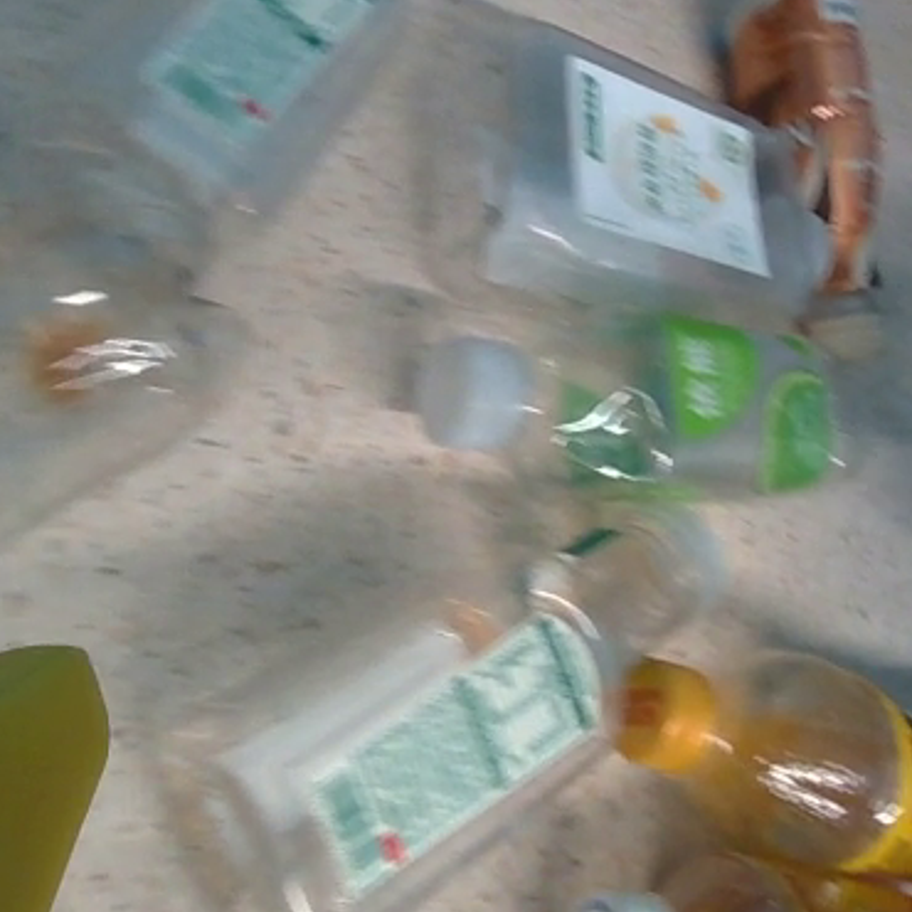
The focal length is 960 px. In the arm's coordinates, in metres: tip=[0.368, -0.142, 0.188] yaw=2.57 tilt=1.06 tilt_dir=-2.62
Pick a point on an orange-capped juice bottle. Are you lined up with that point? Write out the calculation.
Orange-capped juice bottle: at (817, 775)
Spot straight below the gripper: (96, 733)
Error right in the image ≈ 0.190 m
Error up in the image ≈ -0.007 m
Image right, in the arm's axes = (cos(yaw), sin(yaw)) = (cos(2.57), sin(2.57)) = (-0.841, 0.541)
Image up, in the arm's axes = (-sin(yaw), cos(yaw)) = (-0.541, -0.841)
Move = error right · image right + error up · image up = 0.190 · (-0.841, 0.541) + (-0.007) · (-0.541, -0.841) = (-0.156, 0.109) m
New position = tip + move = (0.368, -0.142) + (-0.156, 0.109) = (0.212, -0.033) m
Distance to move = √((-0.156)² + 0.109²) = 0.190 m
Lined up (within 0.02 m)? 0.190 ≥ 0.02, so no
